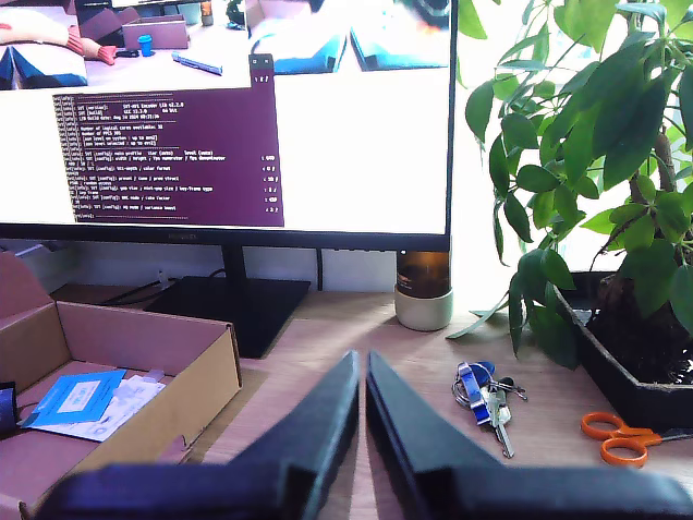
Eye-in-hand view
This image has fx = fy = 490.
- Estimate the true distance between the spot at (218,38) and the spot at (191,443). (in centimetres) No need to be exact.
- Best guess: 35 centimeters.
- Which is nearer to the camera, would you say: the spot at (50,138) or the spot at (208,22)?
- The spot at (208,22), I think.
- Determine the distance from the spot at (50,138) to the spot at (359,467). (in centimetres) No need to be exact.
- Just about 45 centimeters.
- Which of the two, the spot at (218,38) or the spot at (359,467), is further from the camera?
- The more distant is the spot at (218,38).
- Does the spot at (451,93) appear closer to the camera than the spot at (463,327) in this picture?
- yep
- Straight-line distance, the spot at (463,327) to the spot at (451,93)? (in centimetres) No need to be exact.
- 26 centimeters
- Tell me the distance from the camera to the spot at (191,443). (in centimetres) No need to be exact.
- It's 39 centimeters away.
